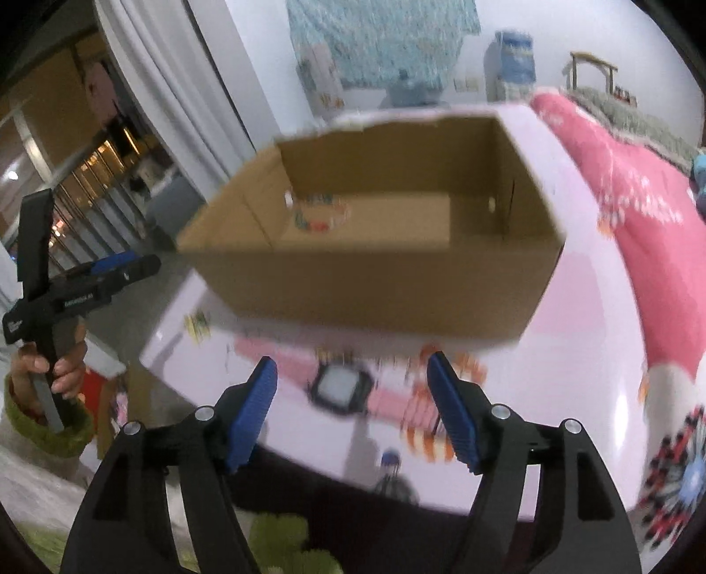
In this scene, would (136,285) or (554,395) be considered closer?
(554,395)

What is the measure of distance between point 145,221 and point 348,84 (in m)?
2.064

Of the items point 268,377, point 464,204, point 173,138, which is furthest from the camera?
point 173,138

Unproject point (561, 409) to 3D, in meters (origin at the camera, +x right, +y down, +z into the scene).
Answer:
(0.155, 0.087, 0.139)

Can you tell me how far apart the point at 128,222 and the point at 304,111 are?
1.801m

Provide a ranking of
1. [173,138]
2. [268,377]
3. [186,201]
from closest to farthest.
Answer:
[268,377]
[173,138]
[186,201]

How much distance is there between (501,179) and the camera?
0.769ft

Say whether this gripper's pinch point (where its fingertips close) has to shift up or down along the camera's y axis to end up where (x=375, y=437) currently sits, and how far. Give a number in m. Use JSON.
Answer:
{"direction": "down", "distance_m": 0.073}

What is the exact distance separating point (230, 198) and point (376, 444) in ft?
0.941

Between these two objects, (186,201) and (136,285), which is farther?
(136,285)

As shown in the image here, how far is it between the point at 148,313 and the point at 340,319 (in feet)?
4.839

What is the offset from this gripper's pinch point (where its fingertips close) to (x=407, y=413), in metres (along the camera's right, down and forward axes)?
(0.041, 0.051, 0.049)

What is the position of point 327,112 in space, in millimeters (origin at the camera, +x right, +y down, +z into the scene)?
(-169, -1344, 1718)

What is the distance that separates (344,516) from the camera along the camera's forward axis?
148 mm

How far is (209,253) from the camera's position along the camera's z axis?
7.57 inches

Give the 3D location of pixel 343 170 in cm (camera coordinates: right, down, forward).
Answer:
(-0.8, -16.5, 34.3)

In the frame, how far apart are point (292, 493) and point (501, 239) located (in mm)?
312

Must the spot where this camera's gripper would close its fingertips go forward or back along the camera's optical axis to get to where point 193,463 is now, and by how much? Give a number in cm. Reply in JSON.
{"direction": "back", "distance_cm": 7.7}

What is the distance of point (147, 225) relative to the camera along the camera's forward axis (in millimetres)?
1877

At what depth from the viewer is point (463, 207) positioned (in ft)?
0.997

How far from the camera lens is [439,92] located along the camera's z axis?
146.8cm

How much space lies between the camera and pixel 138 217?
5.996 ft

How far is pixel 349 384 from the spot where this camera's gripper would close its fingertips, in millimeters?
77

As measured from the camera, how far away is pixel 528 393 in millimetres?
162

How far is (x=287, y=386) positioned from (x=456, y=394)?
177 millimetres

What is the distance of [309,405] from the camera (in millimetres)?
211

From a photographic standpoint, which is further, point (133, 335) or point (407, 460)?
point (133, 335)
